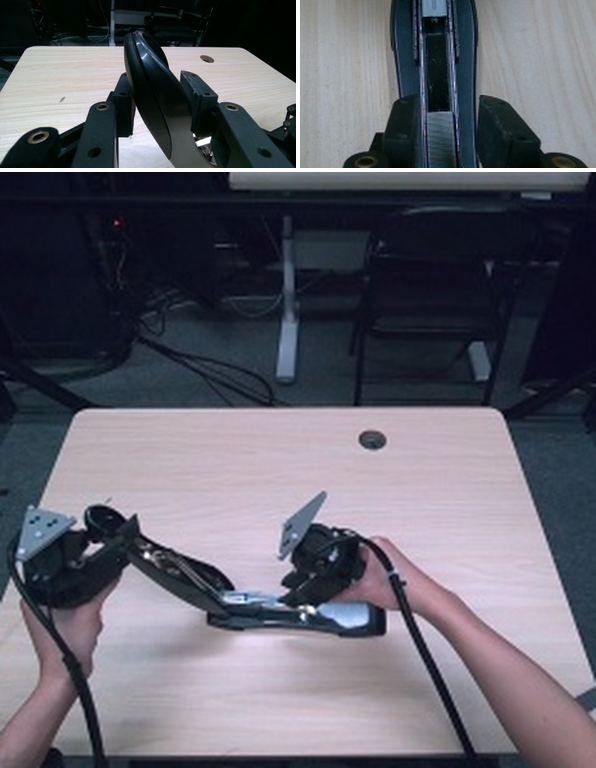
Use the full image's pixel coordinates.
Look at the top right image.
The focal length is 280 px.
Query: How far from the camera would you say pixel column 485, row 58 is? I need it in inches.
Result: 7.0 in
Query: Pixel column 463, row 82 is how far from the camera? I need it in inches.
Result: 6.5 in
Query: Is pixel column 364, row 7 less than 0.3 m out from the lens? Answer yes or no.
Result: yes
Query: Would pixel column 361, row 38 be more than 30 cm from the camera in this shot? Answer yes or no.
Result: no
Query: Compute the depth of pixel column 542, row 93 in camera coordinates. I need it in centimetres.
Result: 17.1 cm
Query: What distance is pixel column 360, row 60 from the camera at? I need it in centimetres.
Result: 17.3 cm
